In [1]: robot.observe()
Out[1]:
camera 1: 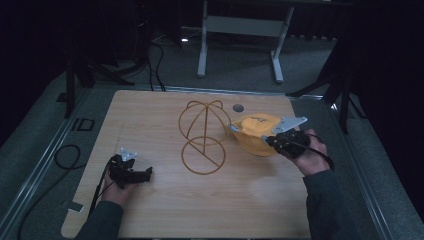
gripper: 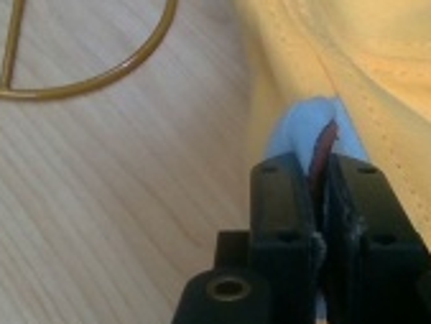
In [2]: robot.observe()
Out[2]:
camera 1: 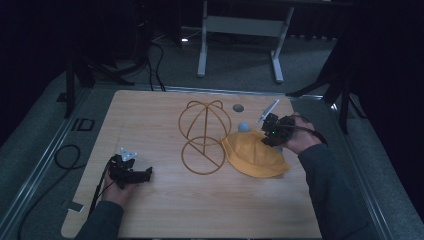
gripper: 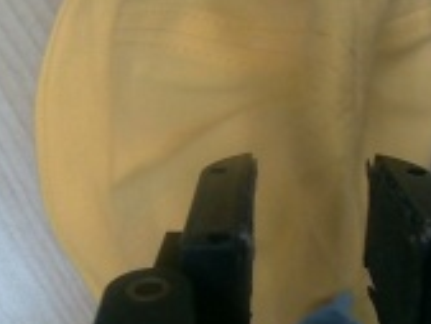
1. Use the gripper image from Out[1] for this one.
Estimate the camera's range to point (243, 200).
0.283 m
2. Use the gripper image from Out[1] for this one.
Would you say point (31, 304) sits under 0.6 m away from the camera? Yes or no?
yes
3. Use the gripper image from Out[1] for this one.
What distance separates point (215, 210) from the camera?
0.278 m
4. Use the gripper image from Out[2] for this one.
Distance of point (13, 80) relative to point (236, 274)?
0.187 m
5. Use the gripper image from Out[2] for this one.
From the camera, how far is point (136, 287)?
0.072 m
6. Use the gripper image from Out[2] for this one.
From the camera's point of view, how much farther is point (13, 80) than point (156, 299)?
0.166 m
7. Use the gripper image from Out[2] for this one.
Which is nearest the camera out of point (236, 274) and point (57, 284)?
point (236, 274)
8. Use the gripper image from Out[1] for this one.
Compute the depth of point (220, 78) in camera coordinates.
0.306 m
